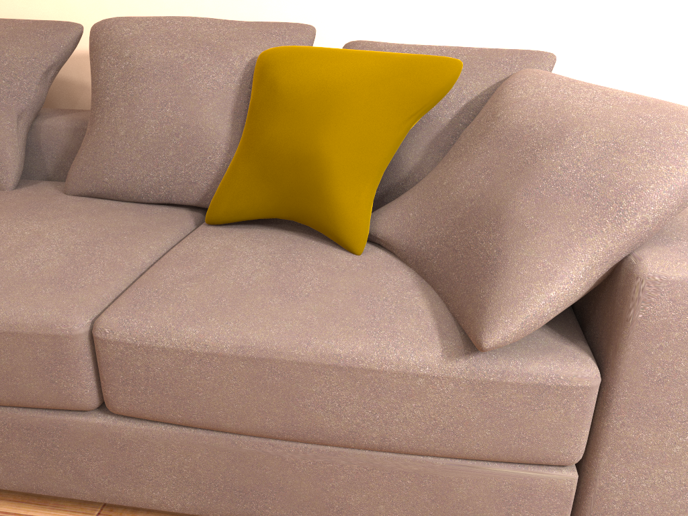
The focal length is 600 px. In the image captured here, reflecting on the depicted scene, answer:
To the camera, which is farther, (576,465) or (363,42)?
(363,42)

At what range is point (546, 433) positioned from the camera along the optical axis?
3.78 ft

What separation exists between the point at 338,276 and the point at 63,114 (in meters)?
1.45

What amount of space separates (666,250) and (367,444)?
677 millimetres

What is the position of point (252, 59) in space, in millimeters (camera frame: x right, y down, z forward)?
(-281, -614, 1841)

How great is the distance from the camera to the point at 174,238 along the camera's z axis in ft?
5.48

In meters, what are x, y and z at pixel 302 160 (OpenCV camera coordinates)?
(-0.11, -0.24, 1.50)

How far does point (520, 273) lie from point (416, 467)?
46cm

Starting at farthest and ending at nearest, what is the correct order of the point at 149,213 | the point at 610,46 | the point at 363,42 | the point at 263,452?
the point at 610,46, the point at 363,42, the point at 149,213, the point at 263,452

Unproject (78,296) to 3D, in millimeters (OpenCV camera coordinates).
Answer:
(-581, 84, 1302)

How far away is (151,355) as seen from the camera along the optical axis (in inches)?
47.8

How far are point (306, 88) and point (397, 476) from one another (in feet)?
3.18

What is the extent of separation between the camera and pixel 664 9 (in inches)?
83.4

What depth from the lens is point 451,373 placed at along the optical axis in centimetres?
113

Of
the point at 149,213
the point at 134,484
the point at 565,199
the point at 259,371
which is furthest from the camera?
the point at 149,213

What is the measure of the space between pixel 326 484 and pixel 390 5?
1740 millimetres

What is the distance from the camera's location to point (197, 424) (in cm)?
127

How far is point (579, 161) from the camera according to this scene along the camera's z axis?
113 cm

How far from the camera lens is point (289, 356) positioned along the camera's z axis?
1166 millimetres

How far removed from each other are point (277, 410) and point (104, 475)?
0.48 m

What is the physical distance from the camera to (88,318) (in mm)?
1253

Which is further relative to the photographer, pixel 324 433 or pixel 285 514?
pixel 285 514

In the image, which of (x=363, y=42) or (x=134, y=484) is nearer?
(x=134, y=484)
